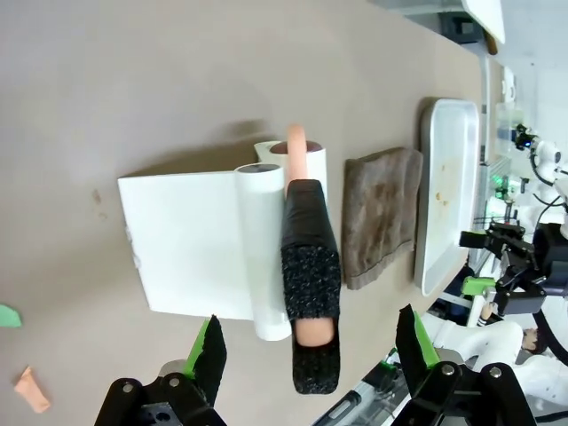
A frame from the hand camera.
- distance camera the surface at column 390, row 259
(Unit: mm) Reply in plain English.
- The z-distance from the camera to the surface at column 390, row 259 is 442 mm.
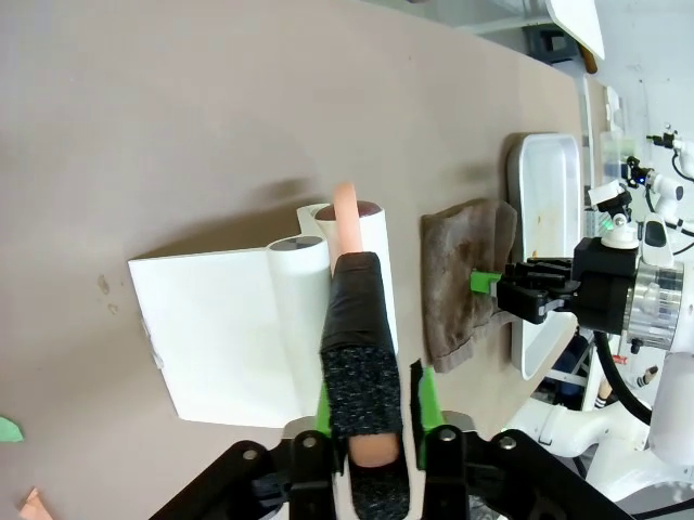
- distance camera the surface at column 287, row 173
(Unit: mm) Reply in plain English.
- The z-distance from the camera to the surface at column 287, row 173 is 253 mm.
